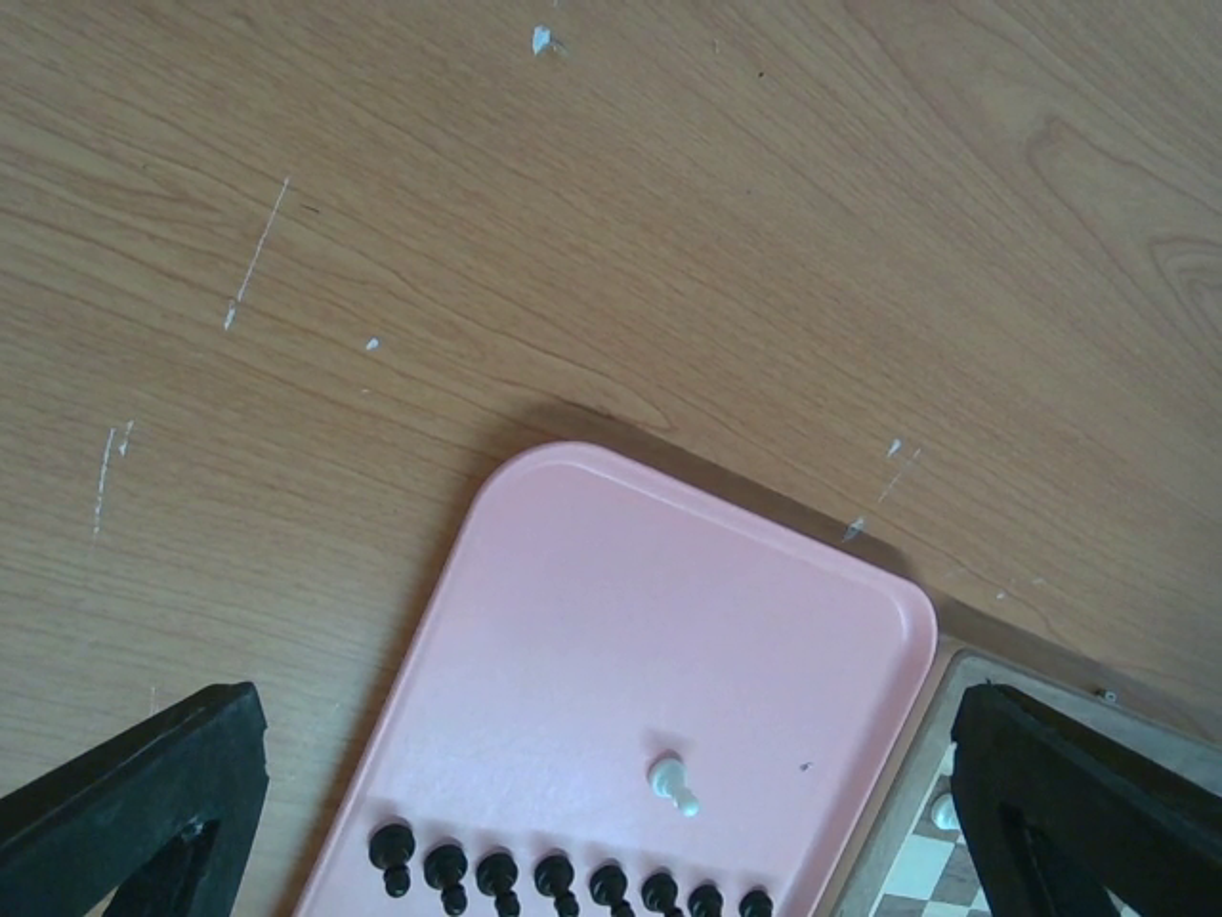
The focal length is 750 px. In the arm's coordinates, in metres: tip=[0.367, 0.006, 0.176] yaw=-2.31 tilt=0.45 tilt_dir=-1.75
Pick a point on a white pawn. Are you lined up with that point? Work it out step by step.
White pawn: pixel (669, 774)
Spot straight below the gripper: (418, 477)
Gap right in the picture ≈ 0.090 m
Gap up in the picture ≈ -0.127 m
Picture right, in the arm's axes = (cos(yaw), sin(yaw)) = (cos(-2.31), sin(-2.31)) = (-0.674, -0.739)
Picture up, in the arm's axes = (-sin(yaw), cos(yaw)) = (0.739, -0.674)
Move = gap right × picture right + gap up × picture up = 0.090 × (-0.674, -0.739) + (-0.127) × (0.739, -0.674) = (-0.155, 0.019) m
New position = tip + move = (0.367, 0.006) + (-0.155, 0.019) = (0.212, 0.025) m
Distance to move = √((-0.155)² + 0.019²) = 0.156 m
Lined up (within 0.02 m)? 0.156 ≥ 0.02, so no
